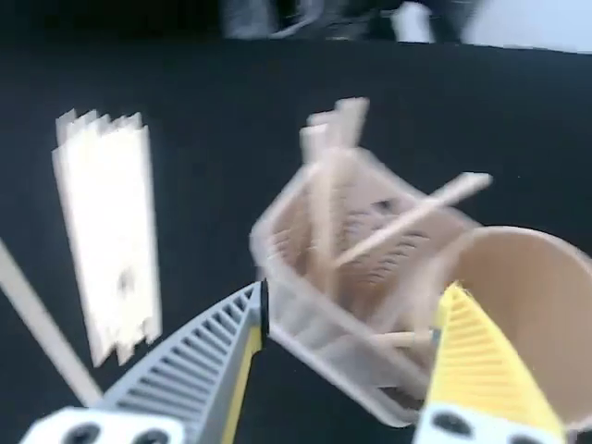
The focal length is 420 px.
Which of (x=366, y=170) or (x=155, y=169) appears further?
(x=155, y=169)

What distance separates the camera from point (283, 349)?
0.33 meters

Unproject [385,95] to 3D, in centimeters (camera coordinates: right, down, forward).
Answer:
(10.2, -12.4, 43.1)

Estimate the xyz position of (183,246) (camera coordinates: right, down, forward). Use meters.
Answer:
(-0.084, 0.025, 0.347)

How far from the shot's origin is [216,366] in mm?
94

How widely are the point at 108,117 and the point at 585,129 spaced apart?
48.4 centimetres

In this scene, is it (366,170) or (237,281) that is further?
(237,281)

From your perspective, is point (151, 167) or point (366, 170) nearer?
point (366, 170)

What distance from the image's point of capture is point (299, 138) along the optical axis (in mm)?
400

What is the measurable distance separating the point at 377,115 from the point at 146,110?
223 mm

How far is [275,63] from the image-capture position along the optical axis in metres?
0.43

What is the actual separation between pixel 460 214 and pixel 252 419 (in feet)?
0.83

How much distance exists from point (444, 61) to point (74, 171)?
388mm

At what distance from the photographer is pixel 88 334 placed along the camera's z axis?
0.31 meters

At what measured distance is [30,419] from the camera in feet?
0.95

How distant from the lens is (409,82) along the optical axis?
441mm

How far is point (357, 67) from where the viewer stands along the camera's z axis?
1.444ft

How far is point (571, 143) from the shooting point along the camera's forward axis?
0.44 meters

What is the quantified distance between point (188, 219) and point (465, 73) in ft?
1.09

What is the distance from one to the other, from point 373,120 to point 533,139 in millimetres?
168

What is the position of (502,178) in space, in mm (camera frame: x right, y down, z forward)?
(211, -37, 410)
